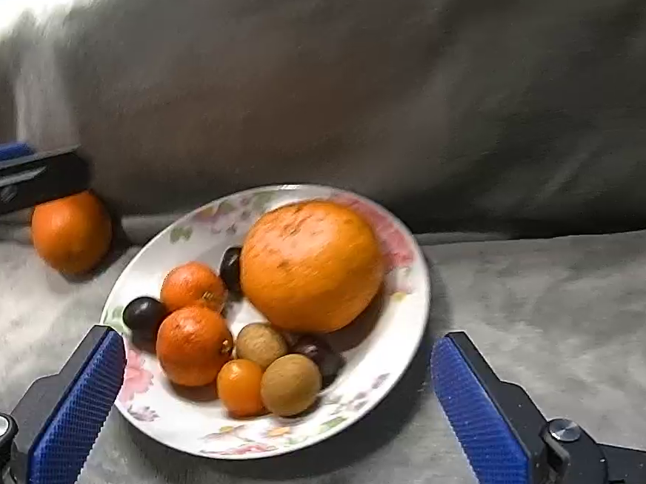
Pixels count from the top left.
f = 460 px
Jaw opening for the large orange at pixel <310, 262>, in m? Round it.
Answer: approx. 0.07 m
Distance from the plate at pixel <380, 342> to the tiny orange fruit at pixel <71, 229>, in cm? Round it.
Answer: approx. 22 cm
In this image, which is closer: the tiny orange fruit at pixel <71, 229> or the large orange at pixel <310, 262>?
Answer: the large orange
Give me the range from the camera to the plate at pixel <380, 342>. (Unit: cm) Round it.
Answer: approx. 21 cm
